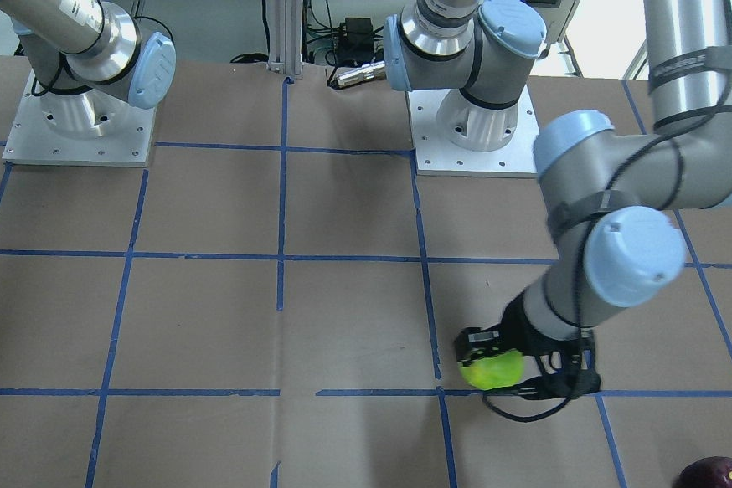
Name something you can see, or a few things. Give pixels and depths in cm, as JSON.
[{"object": "dark purple apple", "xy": [713, 485], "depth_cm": 74.6}, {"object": "aluminium frame post", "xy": [286, 56], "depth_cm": 115.8}]
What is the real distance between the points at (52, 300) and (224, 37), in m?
1.72
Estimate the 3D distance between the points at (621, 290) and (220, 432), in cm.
55.0
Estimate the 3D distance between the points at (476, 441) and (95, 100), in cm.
85.4
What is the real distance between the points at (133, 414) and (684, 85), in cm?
76.5
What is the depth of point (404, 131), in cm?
113.4
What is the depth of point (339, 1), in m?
2.39
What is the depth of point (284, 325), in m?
0.91
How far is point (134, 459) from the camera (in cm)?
79.7
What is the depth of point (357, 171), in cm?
107.9
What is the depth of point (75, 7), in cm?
73.6
